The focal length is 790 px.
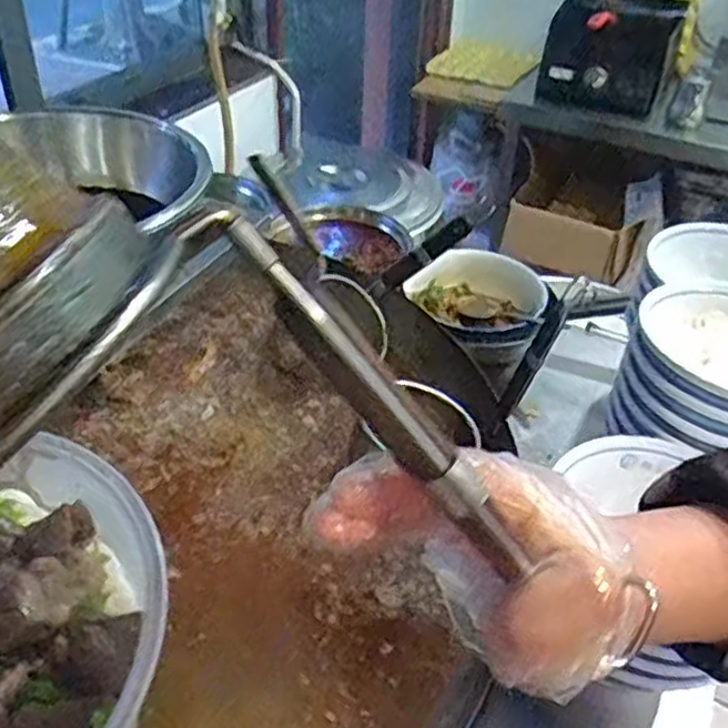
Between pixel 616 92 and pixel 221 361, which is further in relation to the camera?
pixel 616 92

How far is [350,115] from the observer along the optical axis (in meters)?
2.109

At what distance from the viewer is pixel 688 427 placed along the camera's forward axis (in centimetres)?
67.6

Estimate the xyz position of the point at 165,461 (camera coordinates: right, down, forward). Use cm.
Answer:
(-21.4, 10.5, 85.1)

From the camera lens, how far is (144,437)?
87.1 centimetres

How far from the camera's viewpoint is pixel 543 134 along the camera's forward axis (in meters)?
1.864

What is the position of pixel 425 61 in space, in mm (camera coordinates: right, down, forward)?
(147, -723, 1872)

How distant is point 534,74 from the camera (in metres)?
1.663

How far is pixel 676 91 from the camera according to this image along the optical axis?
4.828ft

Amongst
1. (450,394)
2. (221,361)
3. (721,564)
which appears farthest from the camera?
(221,361)

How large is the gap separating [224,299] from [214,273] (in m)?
0.042

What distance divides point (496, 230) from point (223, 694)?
156.4cm

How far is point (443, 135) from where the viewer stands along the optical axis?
2045 millimetres

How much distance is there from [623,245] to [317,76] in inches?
35.64

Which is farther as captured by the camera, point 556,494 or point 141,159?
point 141,159

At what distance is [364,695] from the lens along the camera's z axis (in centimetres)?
66.3

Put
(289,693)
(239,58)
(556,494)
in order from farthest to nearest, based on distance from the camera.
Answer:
1. (239,58)
2. (289,693)
3. (556,494)

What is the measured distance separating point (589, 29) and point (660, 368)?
953mm

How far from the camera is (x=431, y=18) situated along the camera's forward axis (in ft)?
5.992

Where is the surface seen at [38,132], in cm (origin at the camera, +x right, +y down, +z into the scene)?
(-36.6, -26.0, 88.4)

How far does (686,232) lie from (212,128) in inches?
29.82

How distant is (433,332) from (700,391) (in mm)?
359
